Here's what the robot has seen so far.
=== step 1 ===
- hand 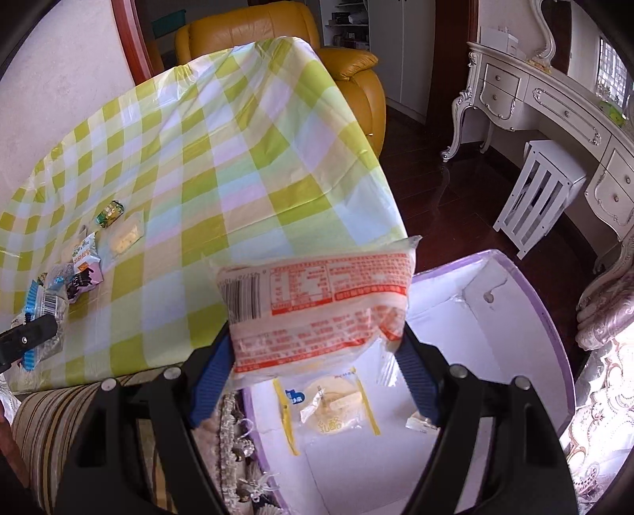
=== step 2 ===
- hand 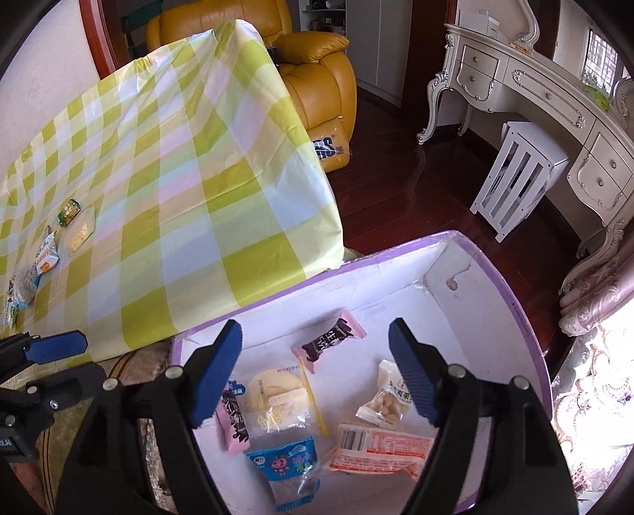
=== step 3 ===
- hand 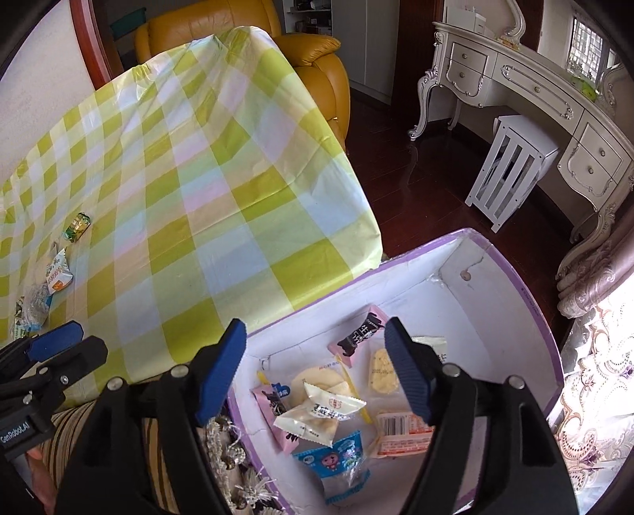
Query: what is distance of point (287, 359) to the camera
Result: 29.2 cm
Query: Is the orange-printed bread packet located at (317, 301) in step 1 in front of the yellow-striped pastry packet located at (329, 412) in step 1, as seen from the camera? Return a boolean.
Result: True
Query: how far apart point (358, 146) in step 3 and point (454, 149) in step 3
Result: 66.0 cm
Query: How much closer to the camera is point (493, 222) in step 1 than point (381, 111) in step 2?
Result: 52.4 cm
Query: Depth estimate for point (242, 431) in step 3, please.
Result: 15.8 cm
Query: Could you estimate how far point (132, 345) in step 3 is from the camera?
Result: 16.9 cm
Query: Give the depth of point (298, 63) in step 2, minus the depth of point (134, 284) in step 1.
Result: 60.3 cm
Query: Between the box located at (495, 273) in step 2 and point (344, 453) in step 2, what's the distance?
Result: 22.7 cm
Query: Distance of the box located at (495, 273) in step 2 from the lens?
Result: 19.4 cm
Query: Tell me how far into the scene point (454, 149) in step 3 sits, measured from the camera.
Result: 127.6 cm
